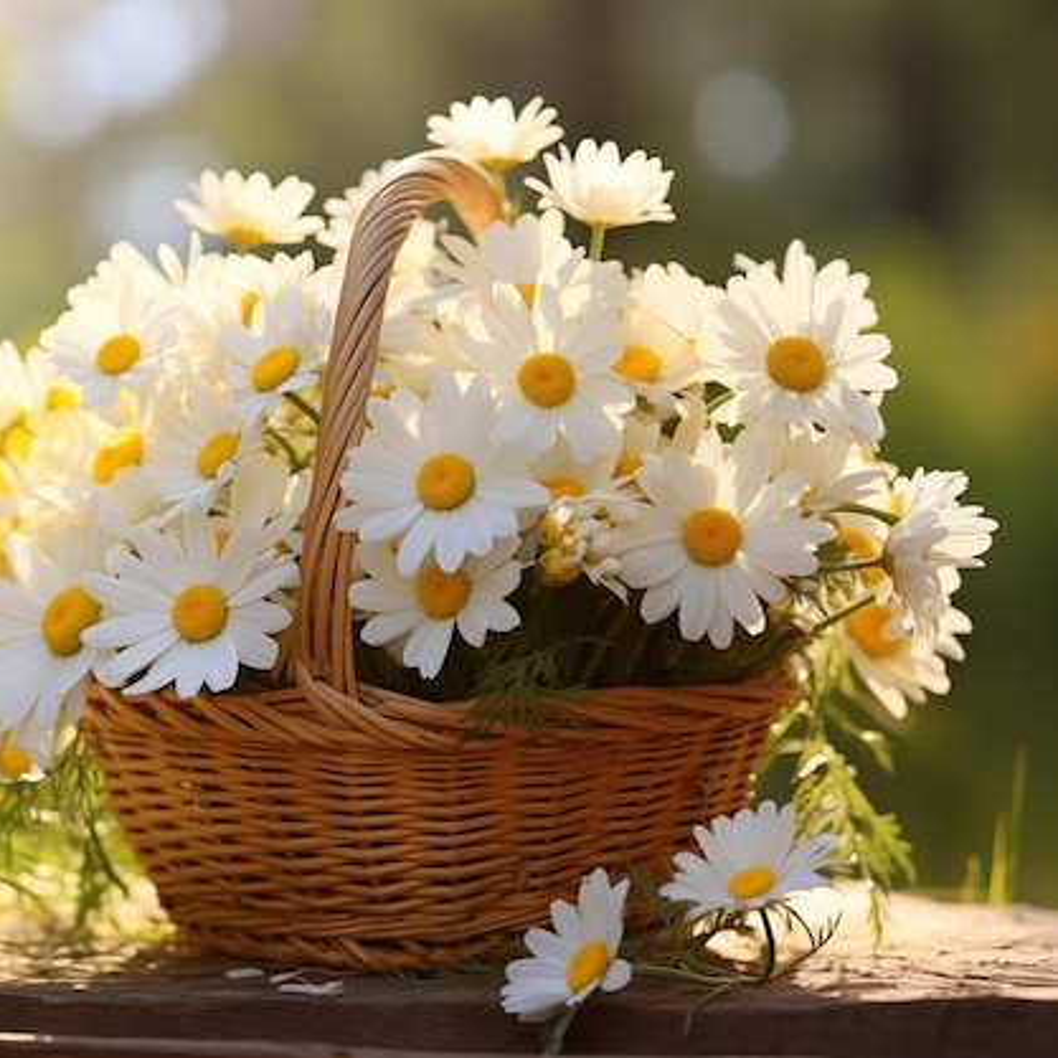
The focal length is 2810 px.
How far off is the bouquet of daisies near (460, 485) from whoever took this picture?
28.2 inches

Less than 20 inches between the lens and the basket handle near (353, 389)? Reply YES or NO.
NO

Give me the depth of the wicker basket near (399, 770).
29.4 inches

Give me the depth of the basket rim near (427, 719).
28.9 inches

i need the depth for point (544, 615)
29.6 inches

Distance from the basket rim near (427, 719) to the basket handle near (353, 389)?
3.5 inches

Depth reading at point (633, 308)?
30.3 inches

